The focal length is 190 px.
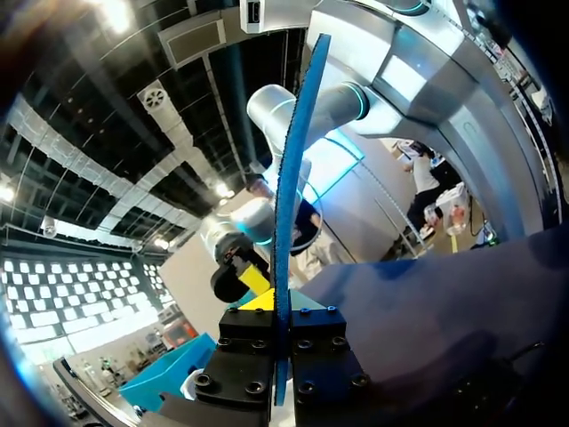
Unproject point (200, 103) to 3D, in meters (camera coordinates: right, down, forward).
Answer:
(-2.144, -2.967, 3.889)

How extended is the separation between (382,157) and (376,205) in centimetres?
72.9

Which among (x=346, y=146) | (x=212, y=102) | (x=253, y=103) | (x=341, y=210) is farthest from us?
(x=212, y=102)

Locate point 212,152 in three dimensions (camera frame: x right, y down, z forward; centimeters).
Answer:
(-223.2, -205.5, 537.4)

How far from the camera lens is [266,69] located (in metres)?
4.011

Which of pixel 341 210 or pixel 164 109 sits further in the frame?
pixel 164 109

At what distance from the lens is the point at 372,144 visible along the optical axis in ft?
7.752

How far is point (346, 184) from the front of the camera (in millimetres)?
2269

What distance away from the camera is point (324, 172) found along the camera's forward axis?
1837 mm

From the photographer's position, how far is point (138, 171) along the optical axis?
3824mm

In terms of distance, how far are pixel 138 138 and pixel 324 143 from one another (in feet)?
14.796

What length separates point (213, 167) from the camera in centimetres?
576.8

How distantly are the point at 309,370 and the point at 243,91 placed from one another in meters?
5.359

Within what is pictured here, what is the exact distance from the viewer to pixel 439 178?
168.5 centimetres

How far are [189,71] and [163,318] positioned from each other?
582.1cm

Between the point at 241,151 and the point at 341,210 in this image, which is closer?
the point at 341,210

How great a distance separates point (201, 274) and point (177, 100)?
4144mm

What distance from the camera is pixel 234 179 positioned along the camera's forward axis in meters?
6.779

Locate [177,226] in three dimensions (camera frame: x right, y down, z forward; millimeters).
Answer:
(-4151, 332, 6568)

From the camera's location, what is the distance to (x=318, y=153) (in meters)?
1.842

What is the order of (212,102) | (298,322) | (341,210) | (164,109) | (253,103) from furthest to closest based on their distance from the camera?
(212,102), (164,109), (341,210), (253,103), (298,322)

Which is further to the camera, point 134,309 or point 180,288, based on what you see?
point 134,309

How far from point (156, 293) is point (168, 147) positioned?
16.971 ft
